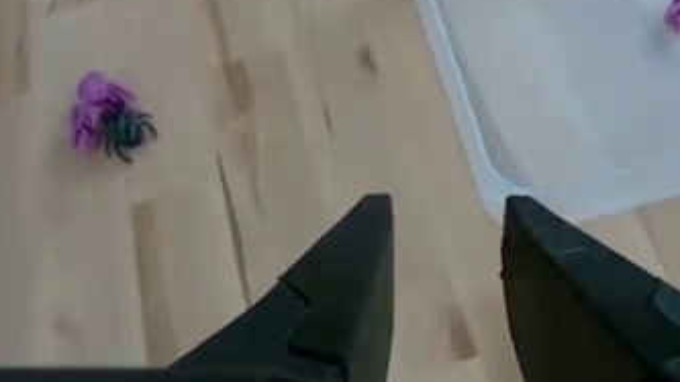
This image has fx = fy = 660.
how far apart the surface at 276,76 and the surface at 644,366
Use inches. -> 11.5
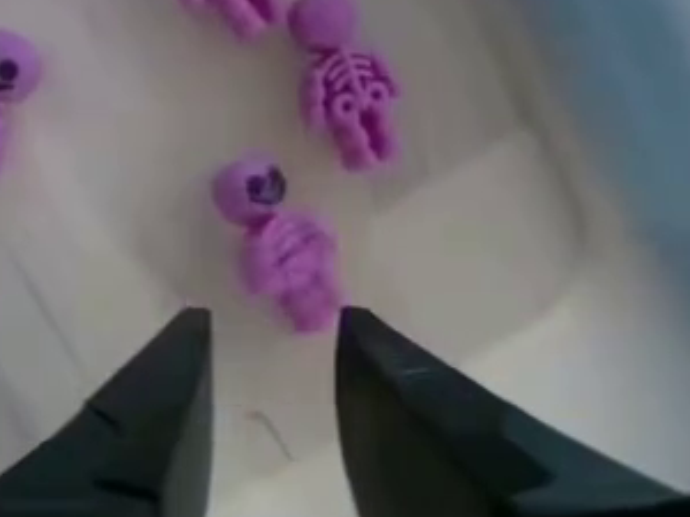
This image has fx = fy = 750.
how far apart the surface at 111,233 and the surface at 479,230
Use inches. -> 2.9
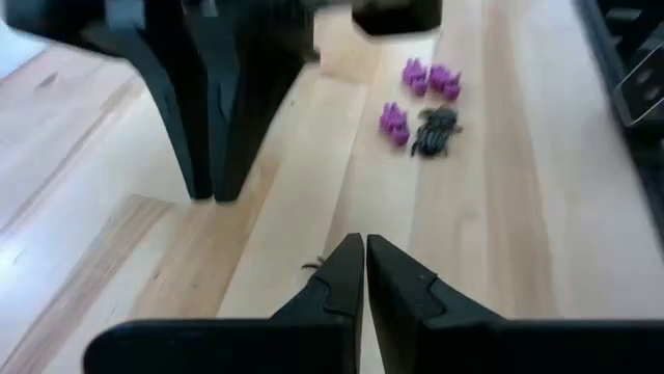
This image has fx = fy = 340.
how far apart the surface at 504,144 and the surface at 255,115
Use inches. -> 7.0
